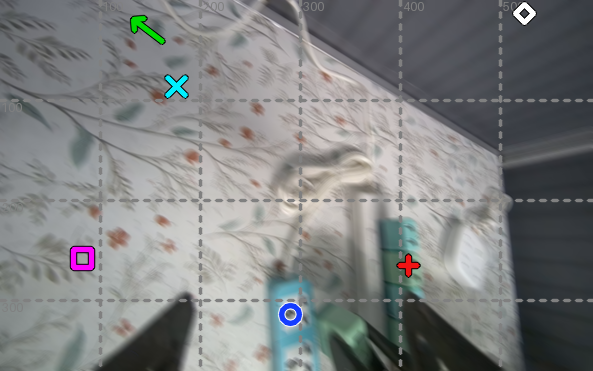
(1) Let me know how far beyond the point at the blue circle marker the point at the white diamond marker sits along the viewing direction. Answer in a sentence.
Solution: Relative to the camera, the point at the white diamond marker is deeper than the point at the blue circle marker by 7.6cm.
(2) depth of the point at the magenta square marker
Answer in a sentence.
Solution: The distance between the lens and the point at the magenta square marker is 19.3cm.
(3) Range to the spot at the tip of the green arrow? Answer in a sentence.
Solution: The spot at the tip of the green arrow has a depth from the camera of 24.4cm.
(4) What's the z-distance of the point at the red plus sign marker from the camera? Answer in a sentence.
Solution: In camera coordinates, the point at the red plus sign marker has a depth of 27.2cm.
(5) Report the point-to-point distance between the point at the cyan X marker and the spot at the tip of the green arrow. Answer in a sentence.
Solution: Between the point at the cyan X marker and the spot at the tip of the green arrow, the distance is 8.3cm.
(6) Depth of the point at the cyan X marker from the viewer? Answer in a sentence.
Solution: Looking through the camera, the point at the cyan X marker is about 25.3cm away.
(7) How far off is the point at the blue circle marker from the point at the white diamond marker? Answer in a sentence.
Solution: From the point at the white diamond marker to the point at the blue circle marker it is 52.3cm.
